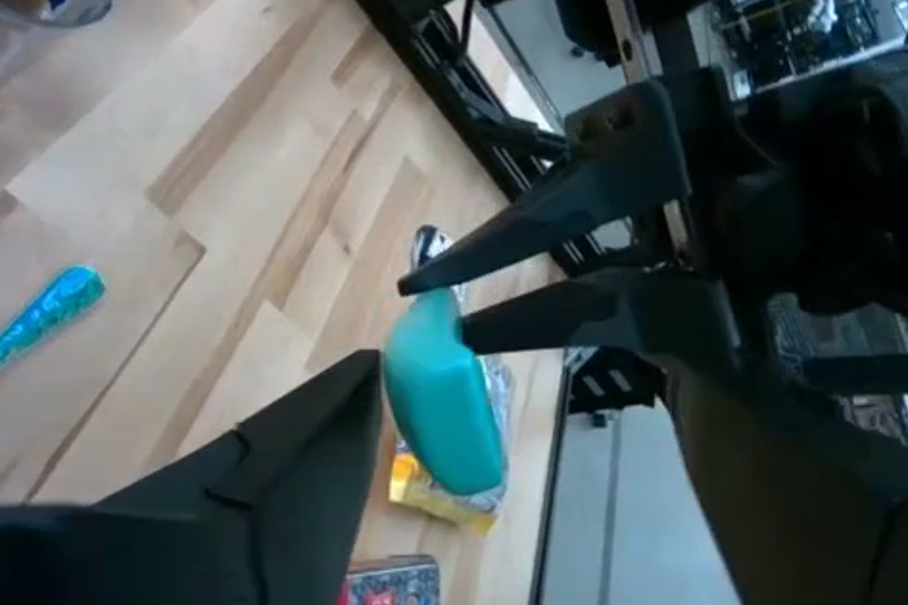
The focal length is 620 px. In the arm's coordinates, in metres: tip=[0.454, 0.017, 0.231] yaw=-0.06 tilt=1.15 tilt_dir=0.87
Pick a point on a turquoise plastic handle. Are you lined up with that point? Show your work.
Turquoise plastic handle: pixel (442, 411)
Where the gripper would land, going straight down: (5, 488)
Error right in the image ≈ -0.008 m (measured parallel to the ground, though from here the point appears right of the landing spot)
Error up in the image ≈ -0.006 m (measured parallel to the ground, though from here the point appears above the landing spot)
Image right, in the arm's axes = (cos(yaw), sin(yaw)) = (cos(-0.06), sin(-0.06)) = (0.998, -0.060)
Image up, in the arm's axes = (-sin(yaw), cos(yaw)) = (0.060, 0.998)
Move = error right × image right + error up × image up = -0.008 × (0.998, -0.060) + (-0.006) × (0.060, 0.998) = (-0.008, -0.006) m
New position = tip + move = (0.454, 0.017) + (-0.008, -0.006) = (0.446, 0.011) m
Distance to move = √((-0.008)² + (-0.006)²) = 0.010 m
Lined up (within 0.02 m)? 0.010 < 0.02, so yes
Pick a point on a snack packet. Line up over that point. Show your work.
Snack packet: pixel (473, 511)
Where the gripper would land, going straight down: (5, 488)
Error right in the image ≈ 0.276 m
Error up in the image ≈ 0.013 m (measured parallel to the ground, though from here the point appears below the landing spot)
Image right, in the arm's axes = (cos(yaw), sin(yaw)) = (cos(-0.06), sin(-0.06)) = (0.998, -0.060)
Image up, in the arm's axes = (-sin(yaw), cos(yaw)) = (0.060, 0.998)
Move = error right × image right + error up × image up = 0.276 × (0.998, -0.060) + 0.013 × (0.060, 0.998) = (0.276, -0.004) m
New position = tip + move = (0.454, 0.017) + (0.276, -0.004) = (0.730, 0.013) m
Distance to move = √(0.276² + (-0.004)²) = 0.276 m
Lined up before moving (within 0.02 m)? 0.276 ≥ 0.02, so no
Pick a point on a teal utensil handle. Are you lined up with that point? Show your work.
Teal utensil handle: pixel (75, 289)
Where the gripper would land, going straight down: (5, 488)
Error right in the image ≈ 0.001 m
Error up in the image ≈ 0.085 m
Image right, in the arm's axes = (cos(yaw), sin(yaw)) = (cos(-0.06), sin(-0.06)) = (0.998, -0.060)
Image up, in the arm's axes = (-sin(yaw), cos(yaw)) = (0.060, 0.998)
Move = error right × image right + error up × image up = 0.001 × (0.998, -0.060) + 0.085 × (0.060, 0.998) = (0.006, 0.085) m
New position = tip + move = (0.454, 0.017) + (0.006, 0.085) = (0.460, 0.102) m
Distance to move = √(0.006² + 0.085²) = 0.085 m
Lined up (within 0.02 m)? 0.085 ≥ 0.02, so no
